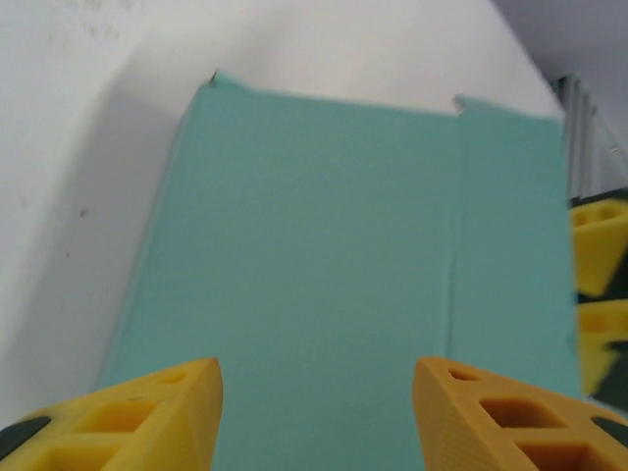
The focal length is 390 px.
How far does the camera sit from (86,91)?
0.546 feet

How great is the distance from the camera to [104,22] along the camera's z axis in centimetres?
17.6

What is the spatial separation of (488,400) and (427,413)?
1.8 centimetres

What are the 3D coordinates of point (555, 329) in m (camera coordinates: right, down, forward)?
(0.093, 0.035, 0.144)

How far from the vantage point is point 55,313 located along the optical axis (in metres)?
0.15

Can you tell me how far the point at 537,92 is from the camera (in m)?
0.46

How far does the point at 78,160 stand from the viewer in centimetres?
16.0

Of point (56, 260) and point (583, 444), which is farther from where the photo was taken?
point (56, 260)

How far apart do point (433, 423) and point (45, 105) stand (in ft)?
0.59

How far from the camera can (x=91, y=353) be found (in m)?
0.15

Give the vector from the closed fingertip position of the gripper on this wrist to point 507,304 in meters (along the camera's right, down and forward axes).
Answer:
(0.073, -0.008, 0.053)

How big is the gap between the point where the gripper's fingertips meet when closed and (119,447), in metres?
0.05

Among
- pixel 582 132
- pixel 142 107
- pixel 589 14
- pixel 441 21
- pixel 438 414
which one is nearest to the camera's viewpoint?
pixel 438 414

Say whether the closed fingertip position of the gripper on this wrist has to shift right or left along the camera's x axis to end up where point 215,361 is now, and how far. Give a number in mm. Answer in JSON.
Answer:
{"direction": "left", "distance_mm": 24}

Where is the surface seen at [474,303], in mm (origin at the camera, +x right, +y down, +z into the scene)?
(62, 26, 145)

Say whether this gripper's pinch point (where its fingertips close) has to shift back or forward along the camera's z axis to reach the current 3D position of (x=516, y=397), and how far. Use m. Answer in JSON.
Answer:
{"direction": "back", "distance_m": 0.023}

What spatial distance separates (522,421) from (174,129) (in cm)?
17.9

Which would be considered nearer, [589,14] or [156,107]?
[156,107]

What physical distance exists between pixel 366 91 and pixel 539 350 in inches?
8.00

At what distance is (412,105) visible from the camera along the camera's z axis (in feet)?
1.01

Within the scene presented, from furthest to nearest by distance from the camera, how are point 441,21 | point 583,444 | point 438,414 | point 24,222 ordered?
point 441,21 > point 24,222 > point 438,414 > point 583,444

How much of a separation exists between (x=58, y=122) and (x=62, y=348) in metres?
0.09

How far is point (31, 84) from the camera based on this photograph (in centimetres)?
15.4

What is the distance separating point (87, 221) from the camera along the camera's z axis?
6.22 inches

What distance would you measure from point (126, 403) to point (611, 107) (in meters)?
0.70

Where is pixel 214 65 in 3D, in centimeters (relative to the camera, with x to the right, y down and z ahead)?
(-5.2, -9.2, 20.6)

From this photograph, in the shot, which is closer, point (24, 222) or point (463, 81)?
point (24, 222)
